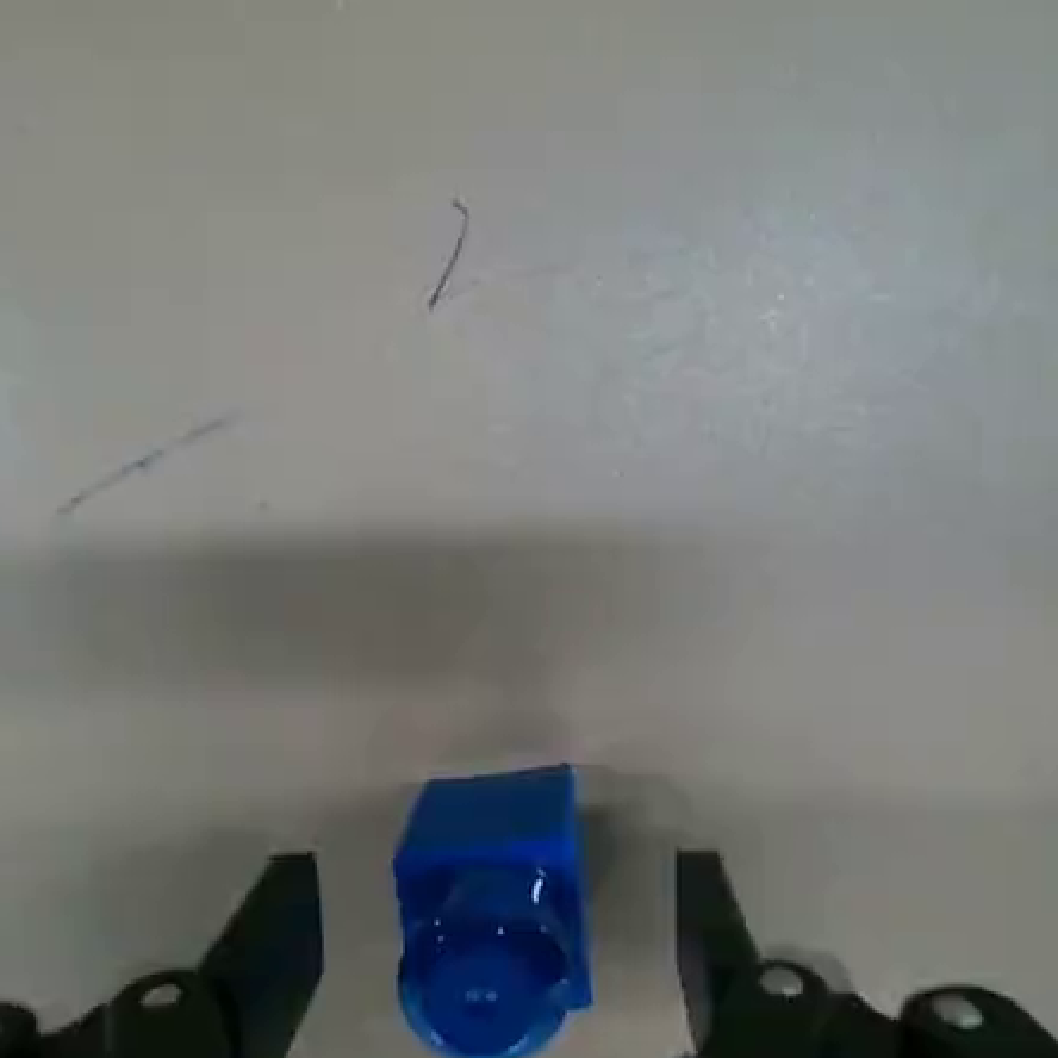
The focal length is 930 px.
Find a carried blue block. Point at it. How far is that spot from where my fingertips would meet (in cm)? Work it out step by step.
Where the fingertips would meet: pixel (503, 882), depth: about 15.6 cm
Carried blue block: pixel (494, 973), depth: about 13.5 cm
Ahead = object depth - fingertip depth = 13.5 - 15.6 = -2.1 cm
Right of the fingertips: about 0.0 cm
Down from the fingertips: about 0.6 cm
Distance = sqrt(ahead^2 + right^2 + down^2) = sqrt((-2.1)^2 + 0.0^2 + 0.6^2) = 2.2 cm
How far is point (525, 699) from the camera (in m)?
0.19
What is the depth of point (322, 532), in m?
0.18
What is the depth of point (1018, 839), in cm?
18.7
